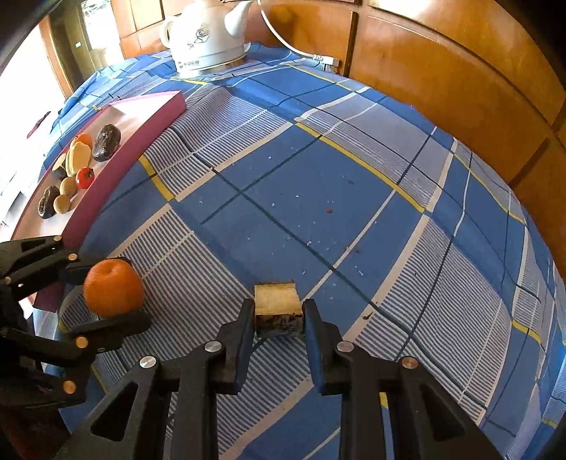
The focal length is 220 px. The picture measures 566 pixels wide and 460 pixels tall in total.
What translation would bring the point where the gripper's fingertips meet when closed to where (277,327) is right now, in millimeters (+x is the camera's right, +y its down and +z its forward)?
(-1, 7, -17)

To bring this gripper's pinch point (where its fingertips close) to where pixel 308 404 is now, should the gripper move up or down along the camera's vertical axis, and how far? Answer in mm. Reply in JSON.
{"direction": "down", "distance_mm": 62}

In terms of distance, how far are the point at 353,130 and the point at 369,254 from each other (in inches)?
6.12

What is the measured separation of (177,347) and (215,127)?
0.223 m

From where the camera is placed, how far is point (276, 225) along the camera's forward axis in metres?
0.164

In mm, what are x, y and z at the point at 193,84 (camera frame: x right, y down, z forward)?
(-144, -278, 275)

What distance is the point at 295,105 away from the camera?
23.3 centimetres

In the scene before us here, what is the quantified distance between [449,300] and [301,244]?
13.8 cm

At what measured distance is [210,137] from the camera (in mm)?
208

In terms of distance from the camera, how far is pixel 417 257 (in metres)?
0.153

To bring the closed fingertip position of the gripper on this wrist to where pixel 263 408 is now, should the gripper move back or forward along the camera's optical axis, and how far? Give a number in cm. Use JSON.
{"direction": "back", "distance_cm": 2.2}

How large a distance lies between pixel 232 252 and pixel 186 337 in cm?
6.8

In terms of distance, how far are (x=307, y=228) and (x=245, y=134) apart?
0.423 ft

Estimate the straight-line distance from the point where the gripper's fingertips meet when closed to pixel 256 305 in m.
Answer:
0.020

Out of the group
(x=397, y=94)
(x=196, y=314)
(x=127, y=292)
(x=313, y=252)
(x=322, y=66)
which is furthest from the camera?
(x=322, y=66)

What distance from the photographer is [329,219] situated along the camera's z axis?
16.7 centimetres

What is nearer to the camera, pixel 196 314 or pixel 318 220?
pixel 196 314

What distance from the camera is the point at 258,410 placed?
0.107 meters

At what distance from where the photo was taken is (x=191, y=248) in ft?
0.502

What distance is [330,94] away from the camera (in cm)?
25.4

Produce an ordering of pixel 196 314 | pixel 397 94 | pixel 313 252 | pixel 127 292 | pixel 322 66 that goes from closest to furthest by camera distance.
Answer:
pixel 127 292
pixel 196 314
pixel 313 252
pixel 397 94
pixel 322 66

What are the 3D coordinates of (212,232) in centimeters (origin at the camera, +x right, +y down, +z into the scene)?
(-4.9, -1.1, 15.9)

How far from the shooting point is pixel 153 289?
5.43 inches

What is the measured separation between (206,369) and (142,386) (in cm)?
2.5

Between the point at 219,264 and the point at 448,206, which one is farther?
the point at 448,206

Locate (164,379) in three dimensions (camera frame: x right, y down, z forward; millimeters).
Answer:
(-41, 48, 61)

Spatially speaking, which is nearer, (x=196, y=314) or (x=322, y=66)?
(x=196, y=314)
